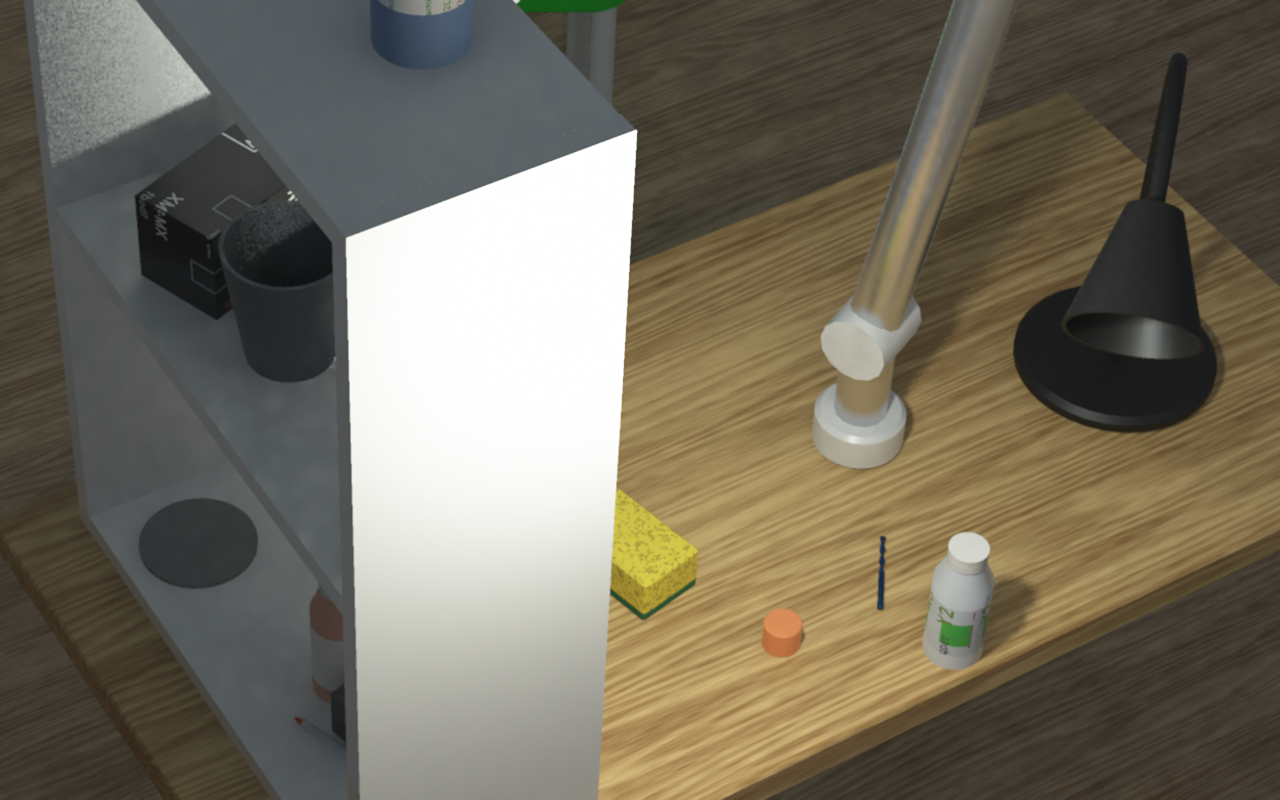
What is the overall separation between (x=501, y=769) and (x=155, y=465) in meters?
0.44

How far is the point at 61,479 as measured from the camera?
3680mm

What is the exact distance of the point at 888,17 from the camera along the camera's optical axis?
14.227 ft

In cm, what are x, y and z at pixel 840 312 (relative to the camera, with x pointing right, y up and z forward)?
(15.3, 6.7, 252.2)

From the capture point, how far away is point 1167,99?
7.432 ft

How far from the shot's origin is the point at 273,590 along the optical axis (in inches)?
96.72

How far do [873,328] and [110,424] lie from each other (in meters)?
0.58

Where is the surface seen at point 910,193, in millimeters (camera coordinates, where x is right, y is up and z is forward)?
(197, 150, 2395)

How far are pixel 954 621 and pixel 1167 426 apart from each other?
1.068ft

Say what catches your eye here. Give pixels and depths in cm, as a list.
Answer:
- coaster [198, 543]: 248.1 cm

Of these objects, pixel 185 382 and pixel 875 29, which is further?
pixel 875 29

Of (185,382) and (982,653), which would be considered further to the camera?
(982,653)

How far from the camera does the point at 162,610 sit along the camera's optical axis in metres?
2.44

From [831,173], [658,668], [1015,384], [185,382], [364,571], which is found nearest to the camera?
[364,571]

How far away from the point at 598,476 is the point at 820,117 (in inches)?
85.23

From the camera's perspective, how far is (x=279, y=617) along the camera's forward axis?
2438 mm

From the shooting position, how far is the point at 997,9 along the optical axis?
2253mm

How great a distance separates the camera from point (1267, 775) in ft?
11.34
